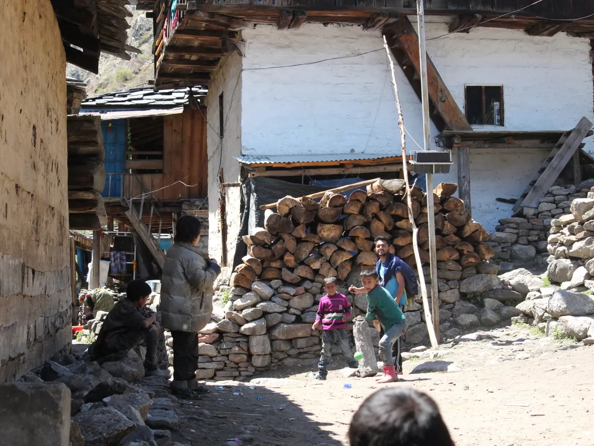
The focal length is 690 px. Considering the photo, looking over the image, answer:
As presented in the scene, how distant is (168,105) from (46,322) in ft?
40.9

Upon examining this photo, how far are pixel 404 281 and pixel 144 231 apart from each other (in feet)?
36.4

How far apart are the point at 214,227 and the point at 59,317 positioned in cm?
954

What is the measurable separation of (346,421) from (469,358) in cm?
372

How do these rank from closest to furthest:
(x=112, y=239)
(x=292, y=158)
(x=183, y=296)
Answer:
1. (x=183, y=296)
2. (x=292, y=158)
3. (x=112, y=239)

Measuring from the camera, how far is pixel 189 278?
5776 millimetres

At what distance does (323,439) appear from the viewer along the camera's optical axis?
194 inches

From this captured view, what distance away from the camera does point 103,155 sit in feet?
27.4

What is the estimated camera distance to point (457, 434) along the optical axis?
507cm

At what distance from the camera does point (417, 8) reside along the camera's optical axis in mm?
10185

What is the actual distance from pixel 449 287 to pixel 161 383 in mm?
5887

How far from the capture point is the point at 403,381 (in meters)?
7.53

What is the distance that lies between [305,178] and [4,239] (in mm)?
9364

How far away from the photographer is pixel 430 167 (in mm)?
9201

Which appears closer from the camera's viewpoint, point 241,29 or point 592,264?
point 592,264

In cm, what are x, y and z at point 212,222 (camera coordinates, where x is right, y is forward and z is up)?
(-200, 1633, 2)

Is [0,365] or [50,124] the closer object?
[0,365]

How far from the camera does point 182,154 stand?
1811cm

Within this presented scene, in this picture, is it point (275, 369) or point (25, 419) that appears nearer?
point (25, 419)

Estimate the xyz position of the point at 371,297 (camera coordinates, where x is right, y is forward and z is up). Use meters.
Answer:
(0.83, 7.69, -0.83)

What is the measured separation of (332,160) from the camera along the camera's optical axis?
12.6 meters

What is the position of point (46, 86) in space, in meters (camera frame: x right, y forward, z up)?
(-2.25, 6.24, 1.22)

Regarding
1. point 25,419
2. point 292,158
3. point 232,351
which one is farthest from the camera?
point 292,158
